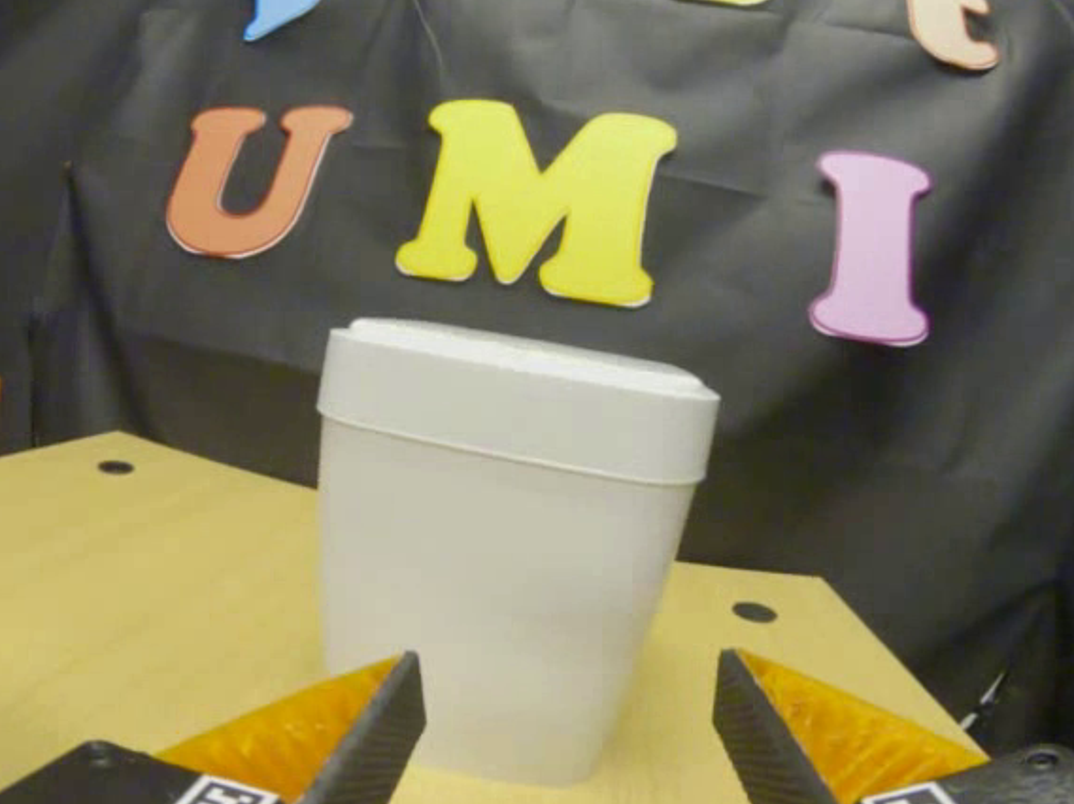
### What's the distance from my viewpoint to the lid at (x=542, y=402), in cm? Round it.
27 centimeters.

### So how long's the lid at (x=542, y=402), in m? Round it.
0.19 meters.

